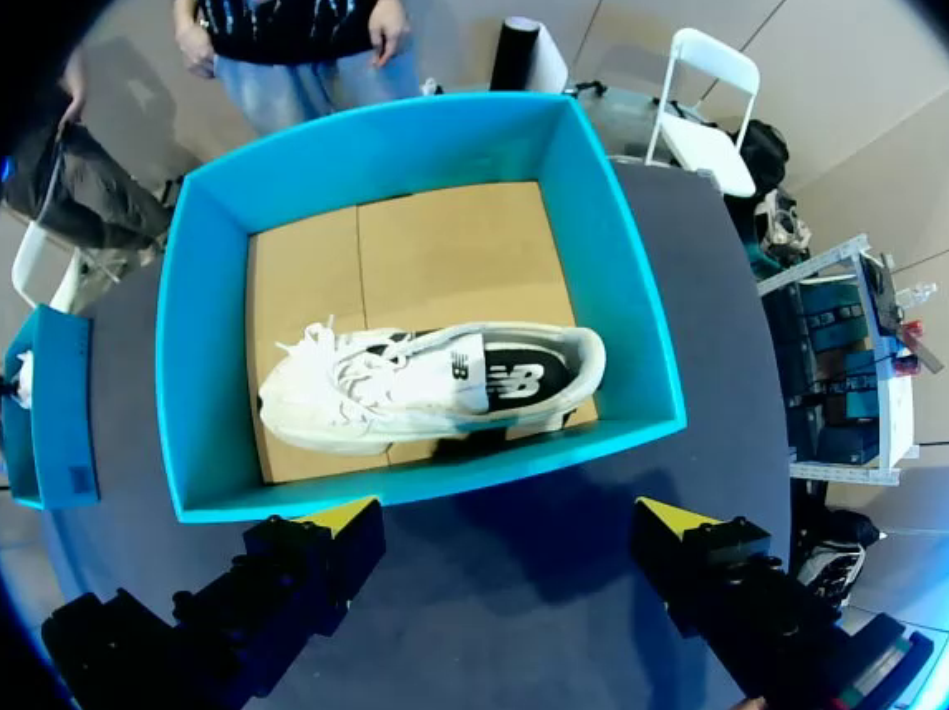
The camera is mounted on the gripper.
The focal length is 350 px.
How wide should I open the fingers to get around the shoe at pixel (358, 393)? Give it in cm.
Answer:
For the shoe at pixel (358, 393), the width is 7.7 centimetres.
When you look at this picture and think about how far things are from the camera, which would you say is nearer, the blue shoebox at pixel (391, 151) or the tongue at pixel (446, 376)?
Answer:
Between the tongue at pixel (446, 376) and the blue shoebox at pixel (391, 151), the nearer to the camera turns out to be the tongue.
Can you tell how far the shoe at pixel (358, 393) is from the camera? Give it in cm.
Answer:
In camera coordinates, the shoe at pixel (358, 393) has a depth of 23.4 centimetres.
